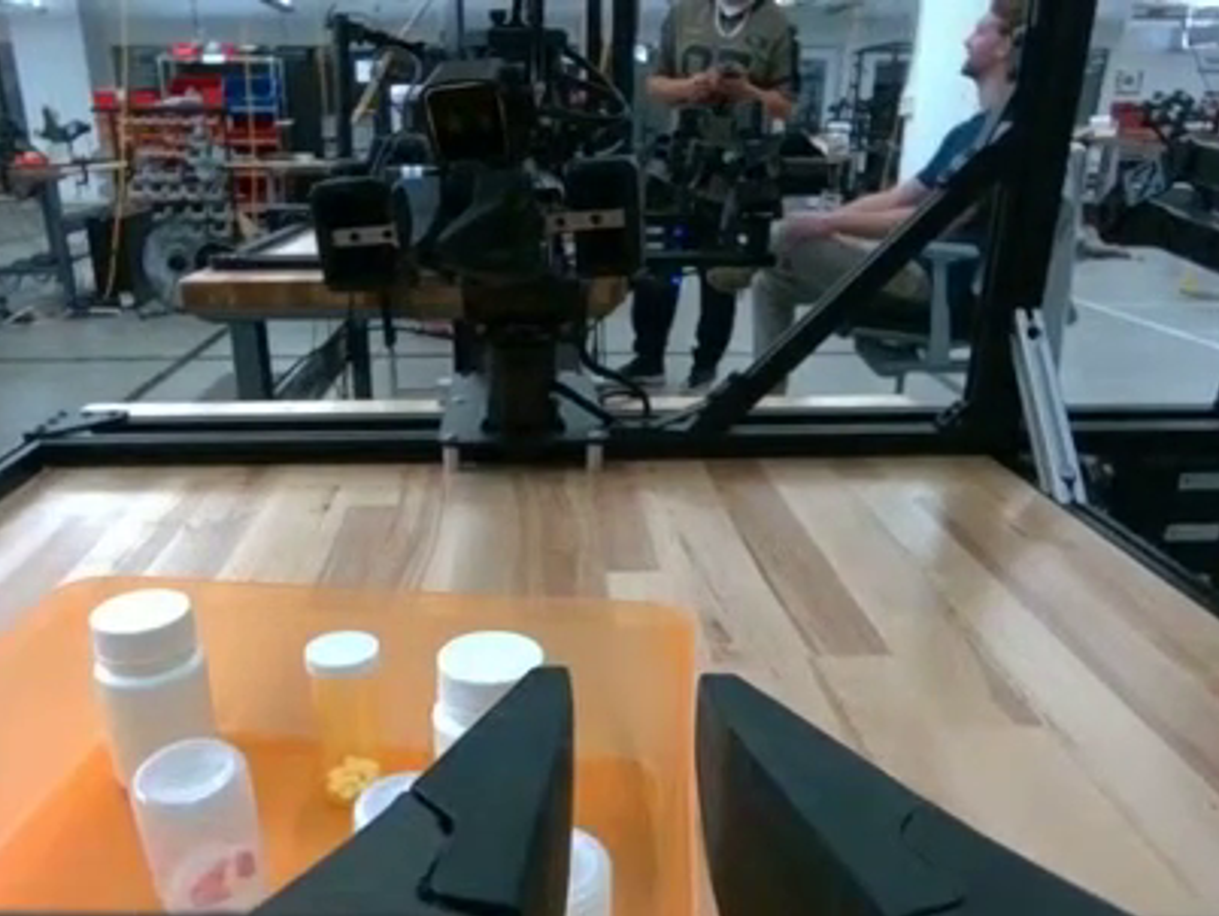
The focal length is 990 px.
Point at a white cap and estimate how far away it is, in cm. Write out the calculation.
Location: (141, 623)
Edge pixels: (92, 629), (195, 629)
Size in the image = 195 - 92 = 103 px
Actual size: about 3.6 cm
Depth = focal length * actual size / size in the image = 990 * 3.6 / 103 = 34.6 cm
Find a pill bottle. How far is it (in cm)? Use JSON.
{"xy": [344, 653], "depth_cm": 35.8}
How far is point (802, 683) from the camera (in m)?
0.46
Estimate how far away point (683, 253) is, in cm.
194.2
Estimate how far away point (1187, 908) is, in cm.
32.8
